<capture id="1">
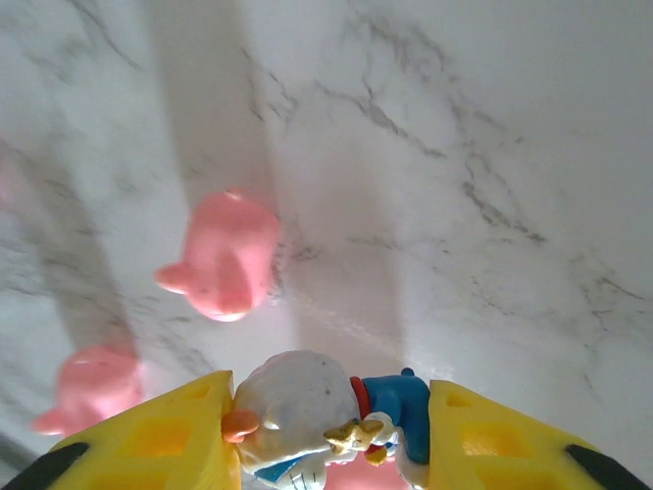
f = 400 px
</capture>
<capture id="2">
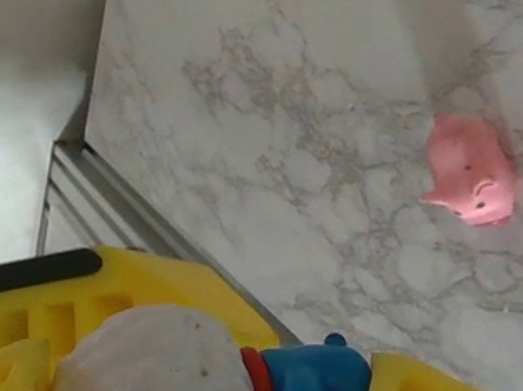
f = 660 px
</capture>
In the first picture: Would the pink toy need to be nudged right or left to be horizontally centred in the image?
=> Right
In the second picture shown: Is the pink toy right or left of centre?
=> Right
